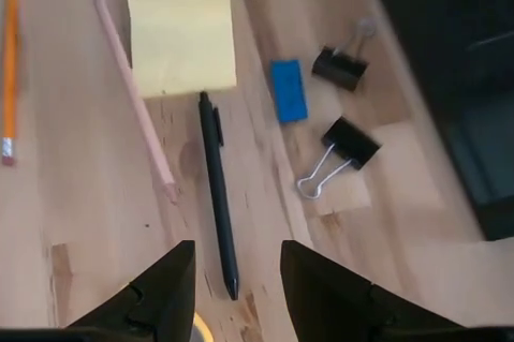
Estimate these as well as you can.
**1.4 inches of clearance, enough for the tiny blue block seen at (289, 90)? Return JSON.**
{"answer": true}

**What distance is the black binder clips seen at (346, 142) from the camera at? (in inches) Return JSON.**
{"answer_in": 9}

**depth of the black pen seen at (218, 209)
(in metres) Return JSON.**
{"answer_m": 0.23}

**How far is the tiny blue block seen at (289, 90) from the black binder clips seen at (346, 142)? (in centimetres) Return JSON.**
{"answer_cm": 5}

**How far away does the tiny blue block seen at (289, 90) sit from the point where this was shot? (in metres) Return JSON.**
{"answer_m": 0.24}

